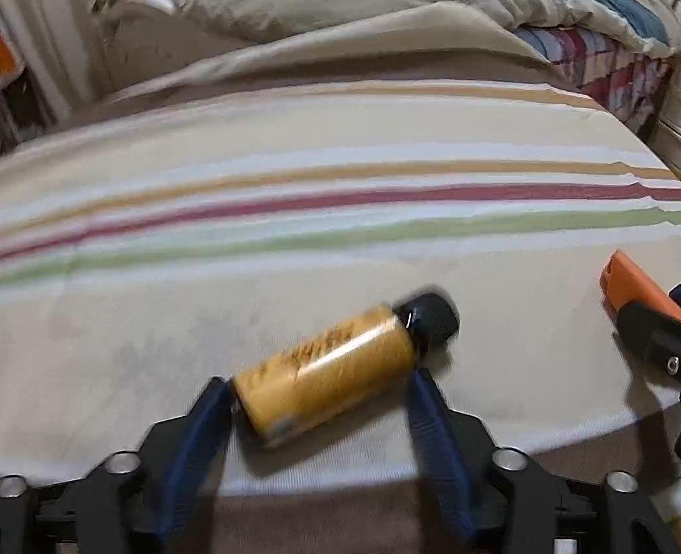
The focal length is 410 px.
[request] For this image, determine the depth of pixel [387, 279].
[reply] 14.9 centimeters
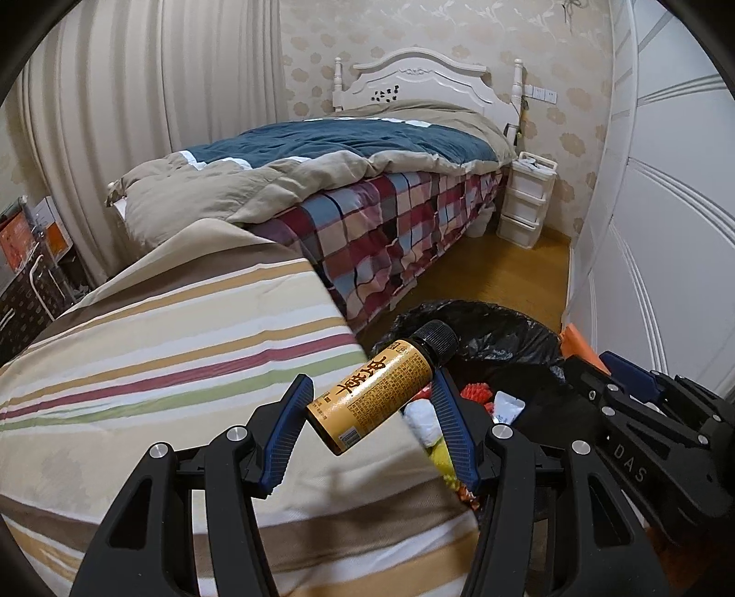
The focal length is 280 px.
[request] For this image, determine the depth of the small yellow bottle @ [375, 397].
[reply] 9.8 centimeters
